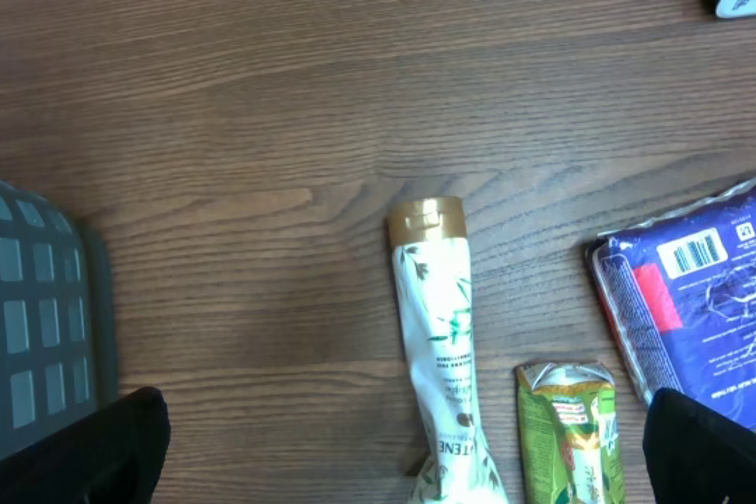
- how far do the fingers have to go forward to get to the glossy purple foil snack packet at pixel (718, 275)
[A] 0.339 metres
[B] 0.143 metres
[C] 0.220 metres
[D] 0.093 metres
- [B] 0.143 metres
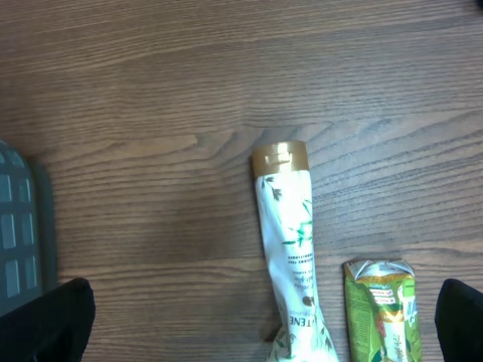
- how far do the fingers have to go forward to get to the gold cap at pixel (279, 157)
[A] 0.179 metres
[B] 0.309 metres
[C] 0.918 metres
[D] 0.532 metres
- [A] 0.179 metres
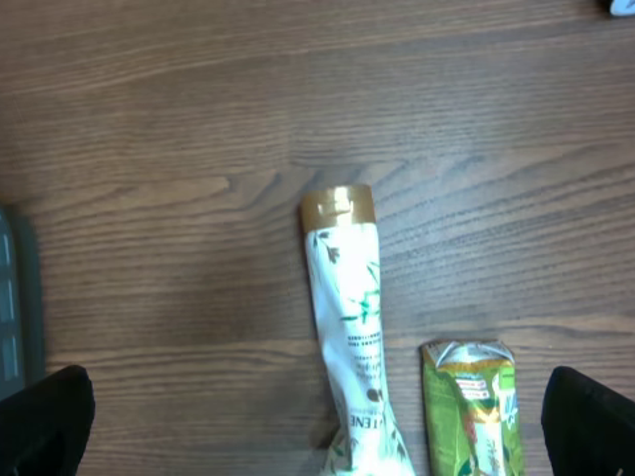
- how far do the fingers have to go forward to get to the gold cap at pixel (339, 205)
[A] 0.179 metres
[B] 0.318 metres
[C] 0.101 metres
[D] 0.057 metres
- [A] 0.179 metres
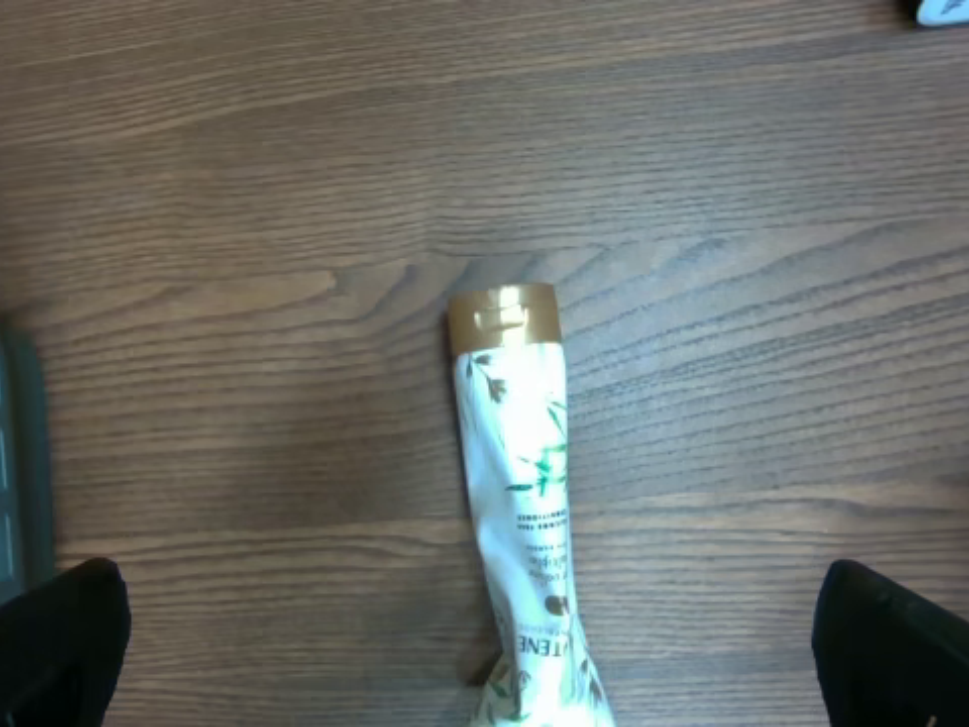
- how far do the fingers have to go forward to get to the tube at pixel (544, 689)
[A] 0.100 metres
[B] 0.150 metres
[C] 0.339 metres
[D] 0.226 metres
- [A] 0.100 metres
